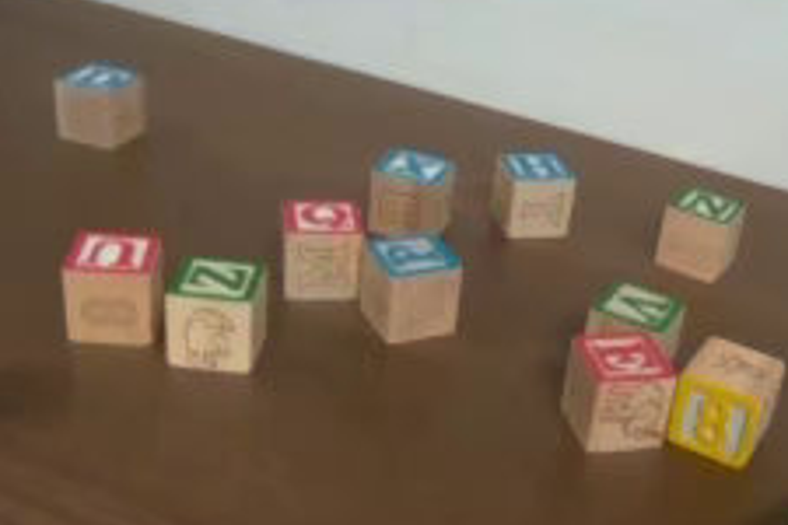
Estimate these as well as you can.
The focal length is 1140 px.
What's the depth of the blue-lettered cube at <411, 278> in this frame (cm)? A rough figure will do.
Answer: Close to 43 cm.
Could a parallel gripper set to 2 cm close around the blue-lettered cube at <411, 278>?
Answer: nope
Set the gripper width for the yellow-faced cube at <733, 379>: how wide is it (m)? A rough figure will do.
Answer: I'd say 0.03 m.
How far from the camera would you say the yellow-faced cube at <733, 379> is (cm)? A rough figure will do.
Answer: The depth is 40 cm.
